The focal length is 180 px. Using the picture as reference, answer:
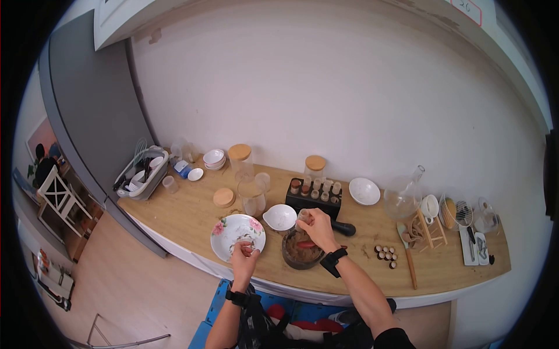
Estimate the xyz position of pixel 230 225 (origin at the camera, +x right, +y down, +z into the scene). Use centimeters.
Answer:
(-20.7, 19.0, 64.0)

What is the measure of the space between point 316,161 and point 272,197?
0.244 m

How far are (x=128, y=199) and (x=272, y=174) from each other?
0.822m

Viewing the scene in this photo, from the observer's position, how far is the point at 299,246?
0.551m

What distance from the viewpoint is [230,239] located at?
0.609 metres

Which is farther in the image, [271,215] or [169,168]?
[169,168]

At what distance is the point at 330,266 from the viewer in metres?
0.401

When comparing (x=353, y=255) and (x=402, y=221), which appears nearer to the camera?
(x=353, y=255)

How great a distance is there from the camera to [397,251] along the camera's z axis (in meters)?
0.565

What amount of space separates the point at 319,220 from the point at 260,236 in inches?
10.35

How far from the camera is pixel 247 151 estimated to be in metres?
0.724

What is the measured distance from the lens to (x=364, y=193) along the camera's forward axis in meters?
0.773

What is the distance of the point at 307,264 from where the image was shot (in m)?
0.498

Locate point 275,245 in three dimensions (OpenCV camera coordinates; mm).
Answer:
(-37, 249, 609)

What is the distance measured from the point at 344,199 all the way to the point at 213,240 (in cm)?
55.1

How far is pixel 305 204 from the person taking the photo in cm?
67.4

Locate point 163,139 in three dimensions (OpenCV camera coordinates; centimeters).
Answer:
(-72.2, -21.2, 86.6)

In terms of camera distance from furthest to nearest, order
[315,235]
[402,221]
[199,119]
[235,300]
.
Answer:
[199,119], [402,221], [315,235], [235,300]

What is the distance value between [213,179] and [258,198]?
35.5 cm

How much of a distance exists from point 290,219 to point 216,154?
492 millimetres

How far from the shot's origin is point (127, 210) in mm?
671

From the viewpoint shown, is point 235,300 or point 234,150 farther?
point 234,150

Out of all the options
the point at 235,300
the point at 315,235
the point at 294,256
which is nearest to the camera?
the point at 235,300
